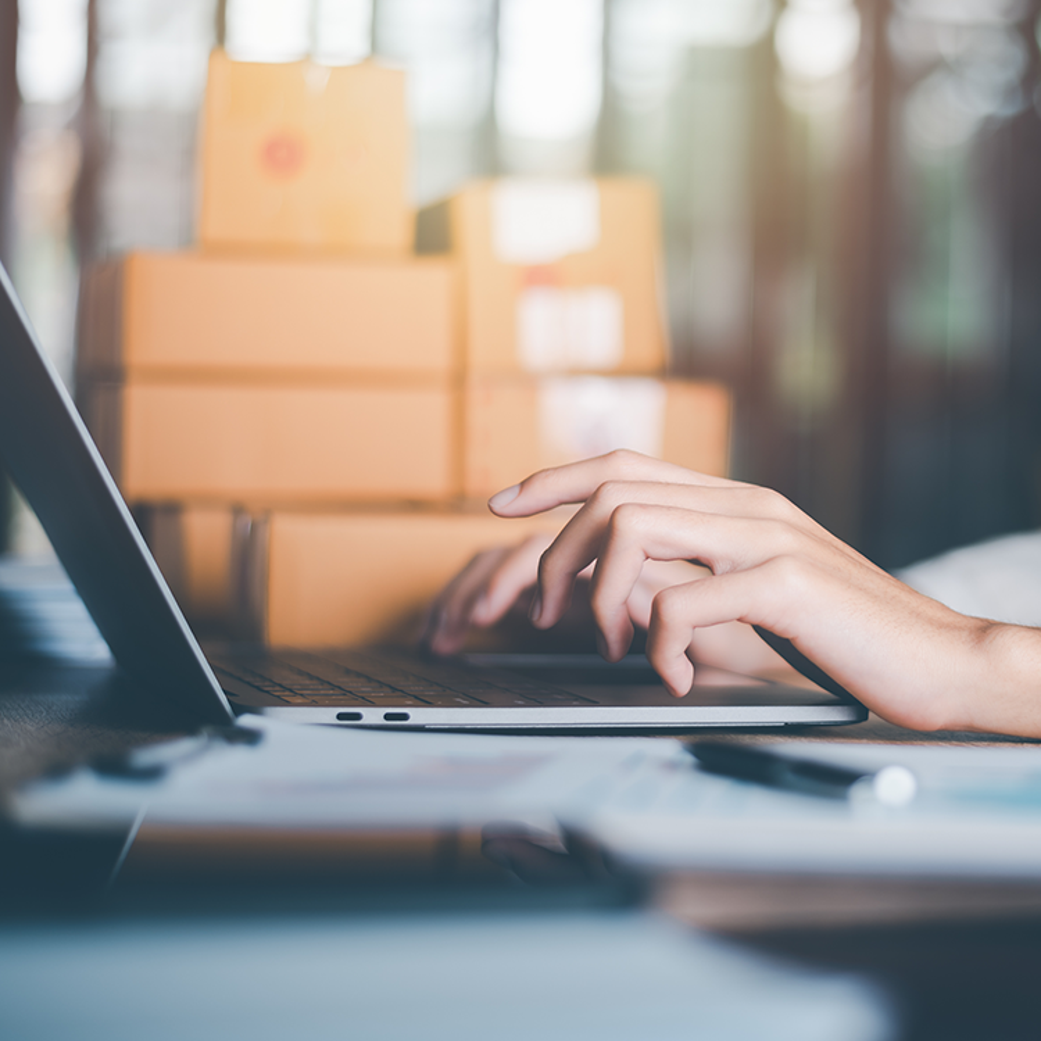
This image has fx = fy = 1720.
How wide is the pen at pixel (804,772) where the fingers would close on it? Measure in inches.
=> 0.4 in.
Find the depth of the paper at pixel (346,783). Measure in inches.
=> 20.7 in.
Sanity check: how long is the laptop bottom lip really? Measure in inches.
=> 8.9 in.
